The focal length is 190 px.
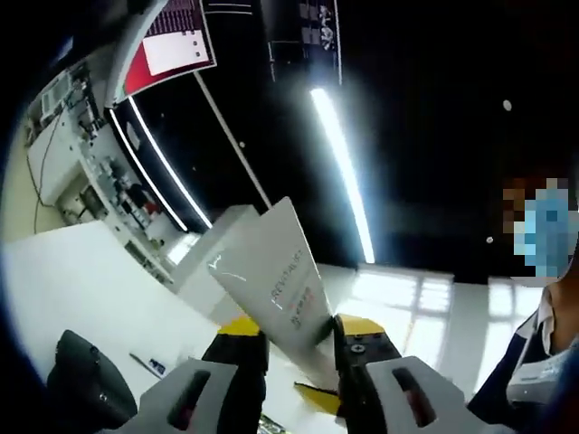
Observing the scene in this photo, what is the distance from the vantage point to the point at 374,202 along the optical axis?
244.5 centimetres

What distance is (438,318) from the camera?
199.1 centimetres

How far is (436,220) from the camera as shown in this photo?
6.952ft

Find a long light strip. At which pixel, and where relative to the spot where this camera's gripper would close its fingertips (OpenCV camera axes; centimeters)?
[341,163], offset (45.9, -73.9, 178.3)

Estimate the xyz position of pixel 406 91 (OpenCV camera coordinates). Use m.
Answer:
(1.088, -1.373, 1.324)

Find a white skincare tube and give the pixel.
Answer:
(271, 271)

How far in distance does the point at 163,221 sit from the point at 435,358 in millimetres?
7121

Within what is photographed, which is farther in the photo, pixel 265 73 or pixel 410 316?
pixel 410 316

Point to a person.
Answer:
[543, 316]

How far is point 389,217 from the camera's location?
248.8 cm

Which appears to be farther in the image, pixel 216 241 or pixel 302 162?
pixel 216 241

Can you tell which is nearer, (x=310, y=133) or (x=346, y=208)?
(x=310, y=133)

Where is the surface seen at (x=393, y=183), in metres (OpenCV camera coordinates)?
(1.188, -0.552, 2.127)

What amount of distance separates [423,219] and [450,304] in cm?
139.0

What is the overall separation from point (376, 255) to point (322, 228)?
1060 millimetres

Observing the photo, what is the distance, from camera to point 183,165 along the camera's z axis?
375.5 cm

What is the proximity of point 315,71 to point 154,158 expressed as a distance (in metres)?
4.835

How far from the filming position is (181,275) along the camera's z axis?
2.691 m

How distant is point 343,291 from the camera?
3.076 metres

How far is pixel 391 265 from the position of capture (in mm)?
3054
